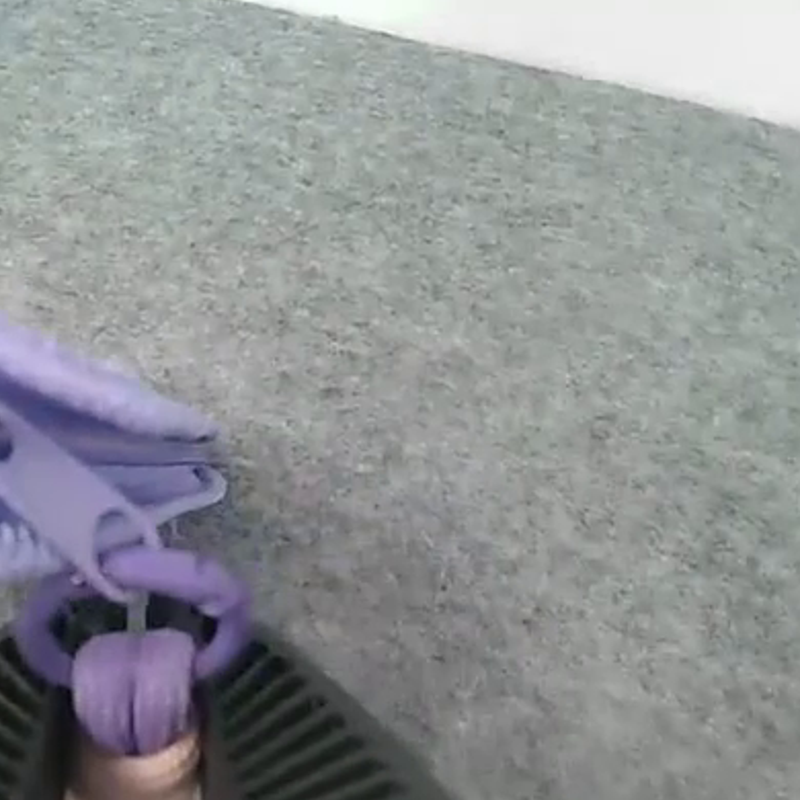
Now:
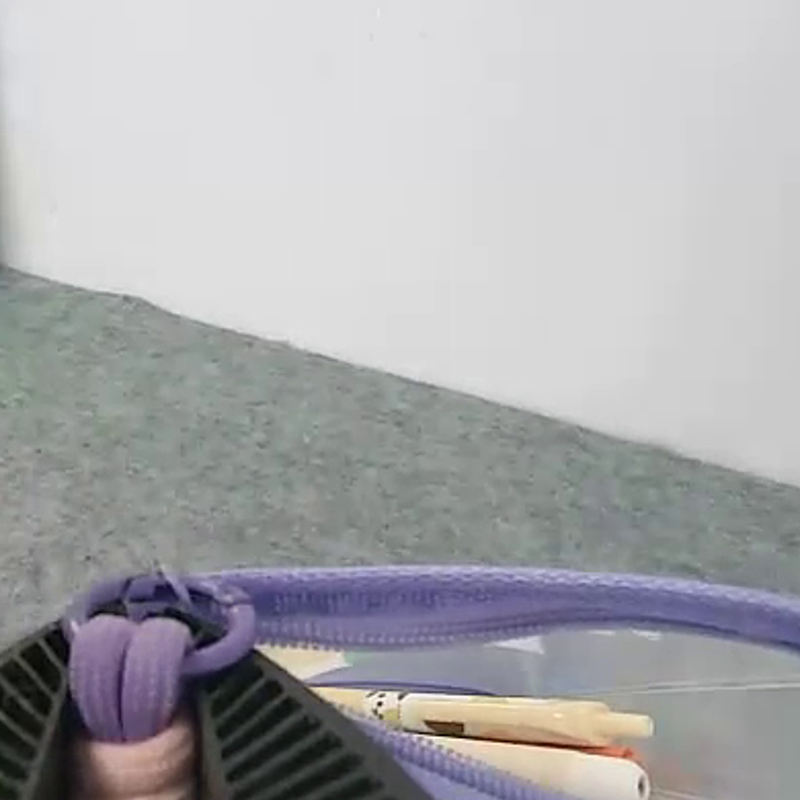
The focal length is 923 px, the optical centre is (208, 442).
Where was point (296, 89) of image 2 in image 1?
out of view
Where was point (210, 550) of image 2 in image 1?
[240, 348]
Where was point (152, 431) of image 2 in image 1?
[154, 170]
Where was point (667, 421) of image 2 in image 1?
out of view
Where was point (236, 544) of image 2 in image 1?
[277, 337]
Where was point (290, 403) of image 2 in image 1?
[344, 111]
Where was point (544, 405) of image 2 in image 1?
[706, 89]
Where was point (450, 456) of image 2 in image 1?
[574, 179]
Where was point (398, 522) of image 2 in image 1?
[505, 287]
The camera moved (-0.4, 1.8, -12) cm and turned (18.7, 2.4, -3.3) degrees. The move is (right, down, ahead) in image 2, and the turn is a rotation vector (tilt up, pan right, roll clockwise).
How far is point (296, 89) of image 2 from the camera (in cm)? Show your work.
In image 1: out of view, so can't triangulate
Estimated depth ~ 49.4 cm
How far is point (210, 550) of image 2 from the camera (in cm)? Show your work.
In image 1: (240, 348)
Lens distortion: small
Without the rotation = (240, 348) rotated by (-18.7, -2.4, 3.3) degrees = (198, 654)
Disparity in y = 654 - 550 = 104 px
Pixels from centre = 654 - 442 = 212 px
Depth = (focal length * move down - pixels from centre * move ahead) / disparity = (923 * 1.8 - 212 * (-12)) / 104 = (1661.4 - (-2544)) / 104 = 4205.4 / 104 = 40.4 cm
